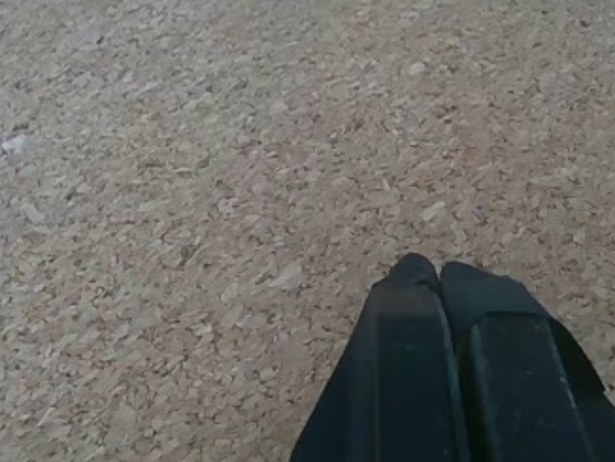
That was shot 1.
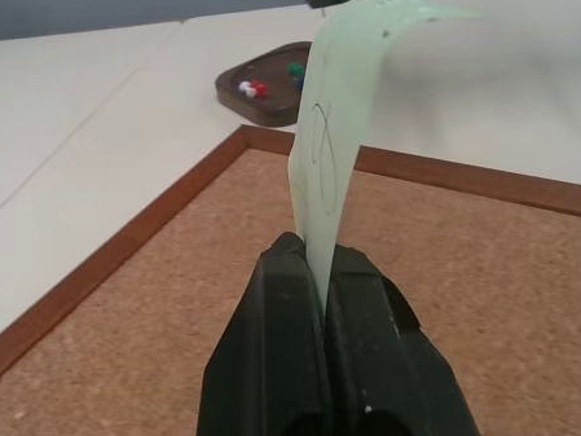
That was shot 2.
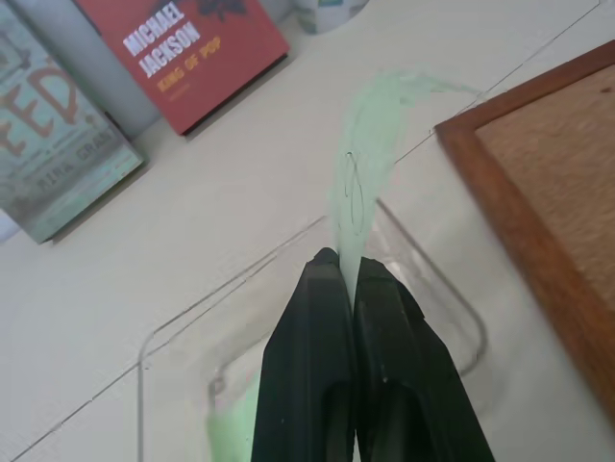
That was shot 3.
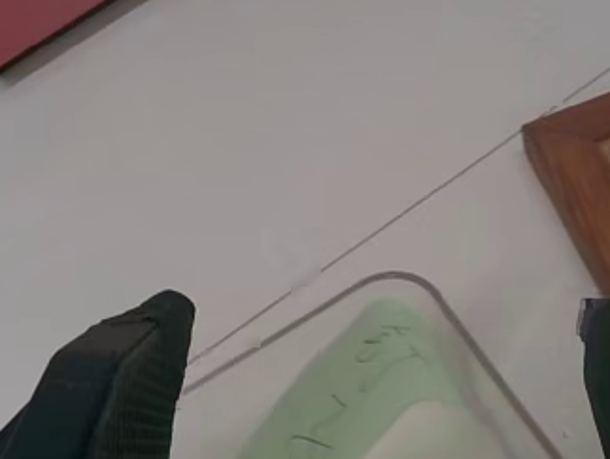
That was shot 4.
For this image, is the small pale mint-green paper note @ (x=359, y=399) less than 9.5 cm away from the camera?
No.
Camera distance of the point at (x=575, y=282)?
About 21.8 cm.
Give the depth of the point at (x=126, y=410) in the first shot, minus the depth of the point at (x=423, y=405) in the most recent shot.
-10.9 cm.
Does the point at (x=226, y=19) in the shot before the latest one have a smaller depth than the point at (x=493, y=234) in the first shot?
No.
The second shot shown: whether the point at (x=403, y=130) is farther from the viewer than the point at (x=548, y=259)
Yes.
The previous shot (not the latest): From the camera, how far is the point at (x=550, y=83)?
About 21.9 cm.
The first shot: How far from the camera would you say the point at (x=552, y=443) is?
About 6.2 cm.
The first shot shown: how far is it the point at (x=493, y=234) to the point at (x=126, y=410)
About 5.8 cm.
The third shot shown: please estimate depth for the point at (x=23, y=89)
About 40.9 cm.
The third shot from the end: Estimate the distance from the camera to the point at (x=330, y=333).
About 6.8 cm.
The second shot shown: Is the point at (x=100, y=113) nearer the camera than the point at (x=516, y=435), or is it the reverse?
The point at (x=516, y=435).
